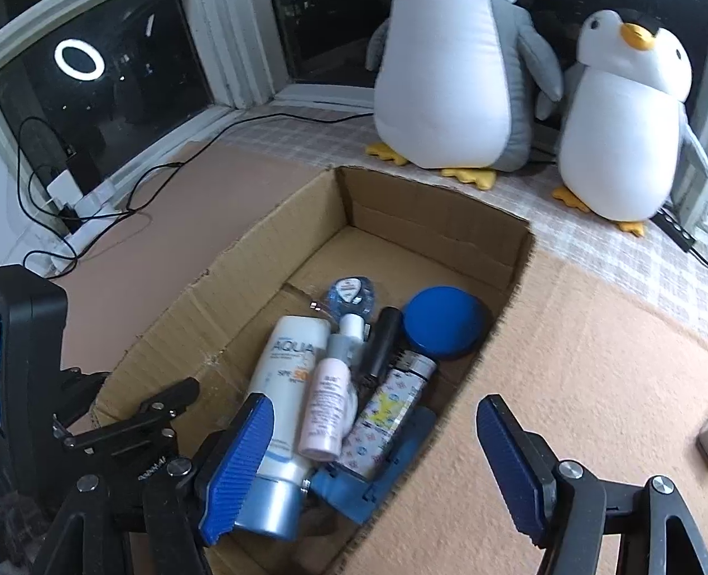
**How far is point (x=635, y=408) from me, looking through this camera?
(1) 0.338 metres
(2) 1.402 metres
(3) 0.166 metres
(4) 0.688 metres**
(3)

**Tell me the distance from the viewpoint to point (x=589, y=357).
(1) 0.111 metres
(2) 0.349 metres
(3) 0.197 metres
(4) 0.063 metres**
(3)

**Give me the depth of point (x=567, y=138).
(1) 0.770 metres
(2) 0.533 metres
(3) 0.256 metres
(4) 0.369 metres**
(3)

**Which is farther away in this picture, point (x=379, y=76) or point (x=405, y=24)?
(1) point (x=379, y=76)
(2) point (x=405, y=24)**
(1)

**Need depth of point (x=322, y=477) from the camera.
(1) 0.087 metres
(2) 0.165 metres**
(2)

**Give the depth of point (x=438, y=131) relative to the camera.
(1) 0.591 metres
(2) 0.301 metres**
(2)

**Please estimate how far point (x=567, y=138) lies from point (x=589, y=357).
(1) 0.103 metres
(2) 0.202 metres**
(2)

